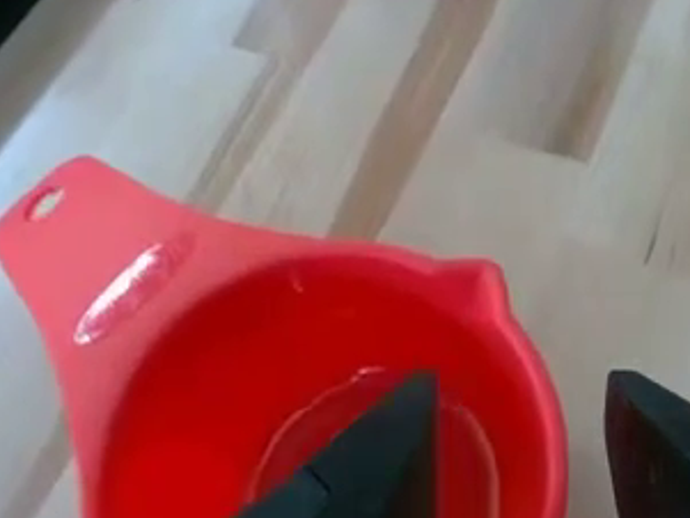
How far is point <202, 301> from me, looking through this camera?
14.0 centimetres
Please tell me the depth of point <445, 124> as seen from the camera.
20.6 centimetres
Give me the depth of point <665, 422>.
8.2 centimetres
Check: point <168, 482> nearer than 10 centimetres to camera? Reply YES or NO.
NO
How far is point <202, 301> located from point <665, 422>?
8.6 centimetres
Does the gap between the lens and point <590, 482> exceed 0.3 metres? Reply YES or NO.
NO
